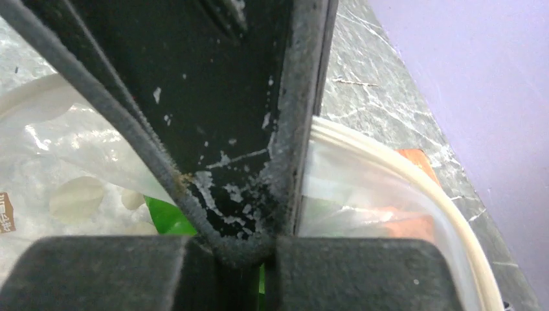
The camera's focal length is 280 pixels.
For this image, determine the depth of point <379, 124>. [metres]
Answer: approximately 0.450 m
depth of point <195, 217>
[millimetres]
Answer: approximately 44 mm
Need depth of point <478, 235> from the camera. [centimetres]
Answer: approximately 42.9 cm
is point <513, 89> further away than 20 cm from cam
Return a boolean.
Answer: true
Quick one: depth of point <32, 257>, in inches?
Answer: approximately 1.3 in
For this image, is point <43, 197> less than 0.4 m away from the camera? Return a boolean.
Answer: true
